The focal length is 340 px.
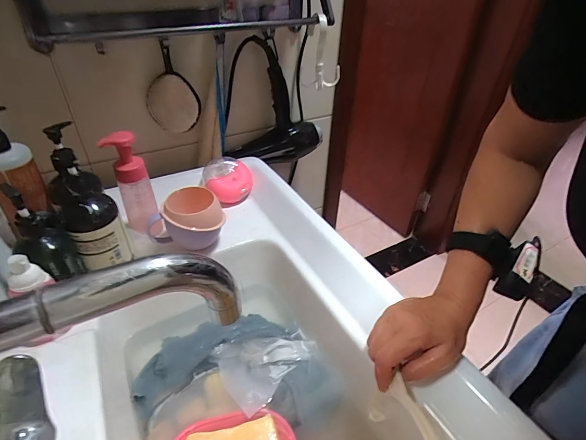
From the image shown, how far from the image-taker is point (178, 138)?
0.718 meters

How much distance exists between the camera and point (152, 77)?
66.2cm

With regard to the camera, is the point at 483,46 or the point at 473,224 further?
the point at 483,46

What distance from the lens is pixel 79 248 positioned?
1.560ft

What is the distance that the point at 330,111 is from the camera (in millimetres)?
916

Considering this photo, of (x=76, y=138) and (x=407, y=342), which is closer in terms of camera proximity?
(x=407, y=342)

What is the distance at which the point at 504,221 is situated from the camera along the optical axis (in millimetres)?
410

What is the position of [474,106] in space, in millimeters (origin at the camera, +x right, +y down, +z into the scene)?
(703, -439, 1323)

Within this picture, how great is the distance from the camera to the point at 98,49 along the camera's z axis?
0.547m

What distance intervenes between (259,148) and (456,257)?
1.709 feet

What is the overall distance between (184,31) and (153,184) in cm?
29.3

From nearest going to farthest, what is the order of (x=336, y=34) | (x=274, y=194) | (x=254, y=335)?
(x=254, y=335), (x=274, y=194), (x=336, y=34)

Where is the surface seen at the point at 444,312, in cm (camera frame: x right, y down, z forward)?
(17.0, 10.4, 38.4)

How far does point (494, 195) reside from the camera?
405 mm

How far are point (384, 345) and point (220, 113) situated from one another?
0.578 m

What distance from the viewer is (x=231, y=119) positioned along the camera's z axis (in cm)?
77.7

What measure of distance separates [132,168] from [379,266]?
1.380m

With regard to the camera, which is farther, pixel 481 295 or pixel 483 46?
pixel 483 46

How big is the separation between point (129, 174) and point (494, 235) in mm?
517

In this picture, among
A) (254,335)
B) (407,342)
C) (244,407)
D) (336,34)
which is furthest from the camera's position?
(336,34)

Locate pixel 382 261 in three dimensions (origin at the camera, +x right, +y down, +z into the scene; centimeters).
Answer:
(44.9, 20.7, 171.1)

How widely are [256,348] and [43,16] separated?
0.619m

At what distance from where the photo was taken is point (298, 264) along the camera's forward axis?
22.88 inches
